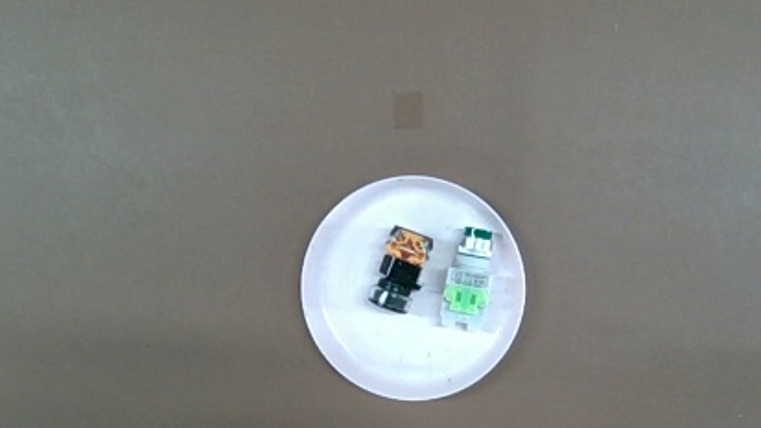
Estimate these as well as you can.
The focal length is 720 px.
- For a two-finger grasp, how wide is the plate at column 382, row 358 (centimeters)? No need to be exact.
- Maybe 19 cm.
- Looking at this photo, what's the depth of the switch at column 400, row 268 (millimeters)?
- About 573 mm.
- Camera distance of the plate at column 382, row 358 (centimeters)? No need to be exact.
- 61 cm.
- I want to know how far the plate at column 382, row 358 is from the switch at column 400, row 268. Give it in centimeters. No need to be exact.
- roughly 8 cm
